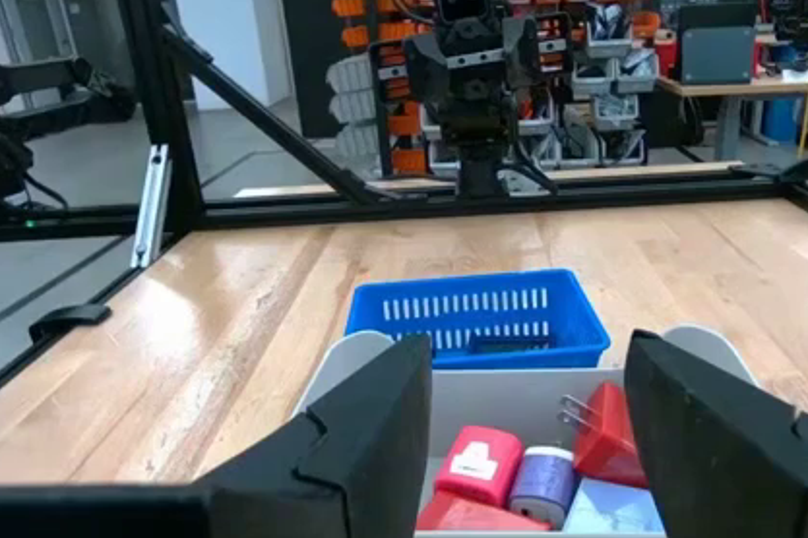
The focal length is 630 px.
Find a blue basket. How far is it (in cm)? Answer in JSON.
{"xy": [504, 322], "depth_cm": 43.8}
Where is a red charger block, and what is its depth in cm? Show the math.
Location: (487, 451)
Opposite edges: (448, 455), (513, 473)
Apparent size = sqrt((513 - 448)**2 + (473 - 455)**2) = 67 px
Real size ~ 3.3 cm
Distance = focal length * real size / apparent size = 630 * 3.3 / 67 = 31.0 cm
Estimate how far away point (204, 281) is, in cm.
59.8
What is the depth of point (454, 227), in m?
0.696
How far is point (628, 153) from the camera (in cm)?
230.7
